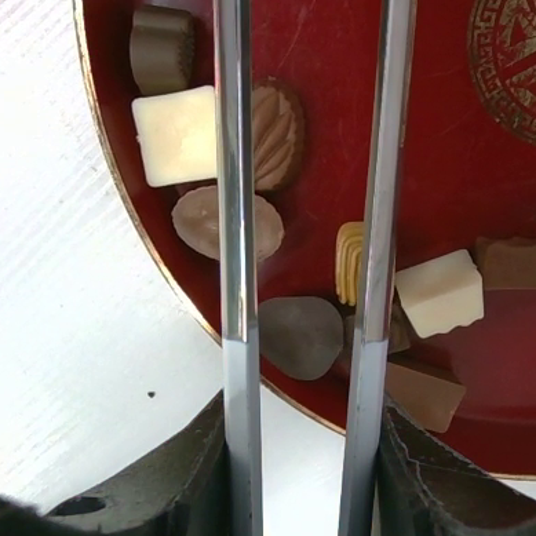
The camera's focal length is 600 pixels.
Operator: the cream block near (440,284) how wide
Robot: 26 mm
Operator: what depth is the cream block near (440,284) at
1: 197 mm
2: 346 mm
3: 112 mm
4: 609 mm
Robot: 1
